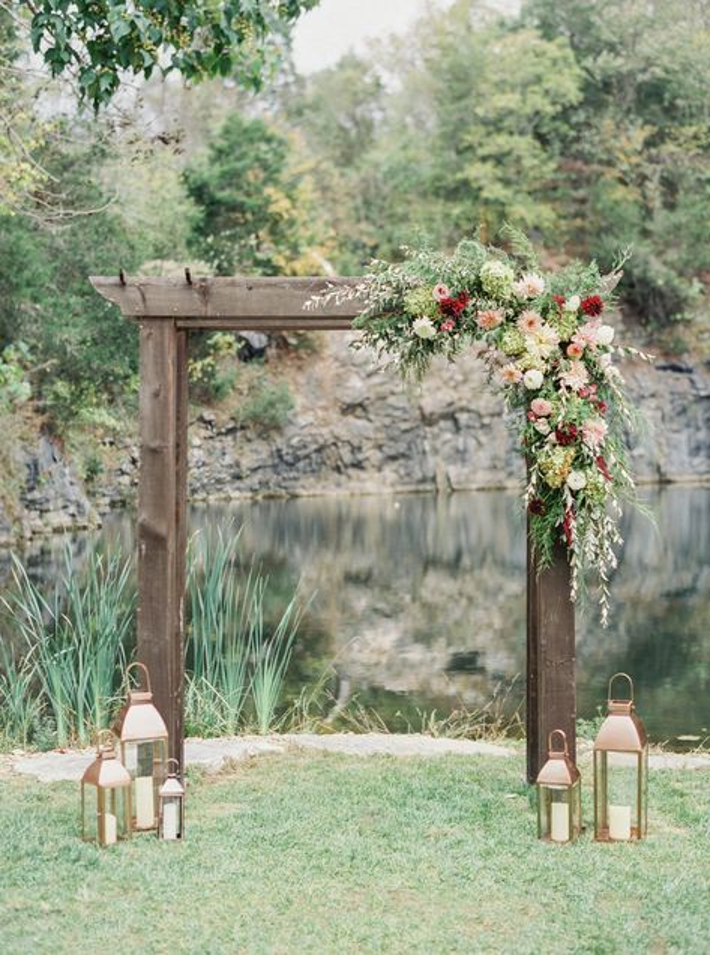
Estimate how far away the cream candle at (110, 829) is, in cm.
461.3
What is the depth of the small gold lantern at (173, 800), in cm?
468.4
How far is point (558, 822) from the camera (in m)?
4.633
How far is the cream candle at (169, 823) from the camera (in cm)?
468.4
